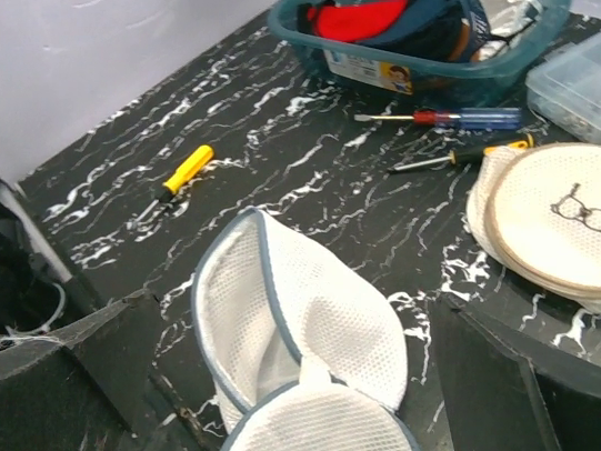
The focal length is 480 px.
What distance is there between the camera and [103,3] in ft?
2.358

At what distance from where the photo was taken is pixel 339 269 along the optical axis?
38.8 cm

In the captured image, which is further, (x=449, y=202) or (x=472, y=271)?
(x=449, y=202)

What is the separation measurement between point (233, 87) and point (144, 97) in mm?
157

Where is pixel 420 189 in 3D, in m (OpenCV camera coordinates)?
(0.132, -0.039, 0.528)

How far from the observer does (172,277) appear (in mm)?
539

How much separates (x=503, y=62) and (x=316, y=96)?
261 mm

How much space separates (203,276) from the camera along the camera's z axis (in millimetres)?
388

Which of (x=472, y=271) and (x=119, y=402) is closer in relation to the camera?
(x=119, y=402)

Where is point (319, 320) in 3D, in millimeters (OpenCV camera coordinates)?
(14, 68, 344)

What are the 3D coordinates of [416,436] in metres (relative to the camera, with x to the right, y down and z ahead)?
(0.092, 0.167, 0.371)

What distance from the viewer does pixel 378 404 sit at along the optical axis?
1.107ft

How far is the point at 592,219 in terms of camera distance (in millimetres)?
426

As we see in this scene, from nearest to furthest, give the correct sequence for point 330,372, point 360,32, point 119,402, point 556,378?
point 556,378, point 119,402, point 330,372, point 360,32

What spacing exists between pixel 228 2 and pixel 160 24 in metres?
0.131

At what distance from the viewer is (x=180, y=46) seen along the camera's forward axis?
82.5cm

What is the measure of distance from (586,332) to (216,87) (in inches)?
23.71

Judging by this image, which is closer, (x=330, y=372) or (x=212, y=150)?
(x=330, y=372)

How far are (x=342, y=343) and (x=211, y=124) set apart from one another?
17.48 inches

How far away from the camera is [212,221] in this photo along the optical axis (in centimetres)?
57.6

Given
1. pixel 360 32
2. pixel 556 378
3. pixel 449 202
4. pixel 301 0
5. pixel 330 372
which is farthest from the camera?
pixel 301 0

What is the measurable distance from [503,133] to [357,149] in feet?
0.560

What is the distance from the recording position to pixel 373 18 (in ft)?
2.151
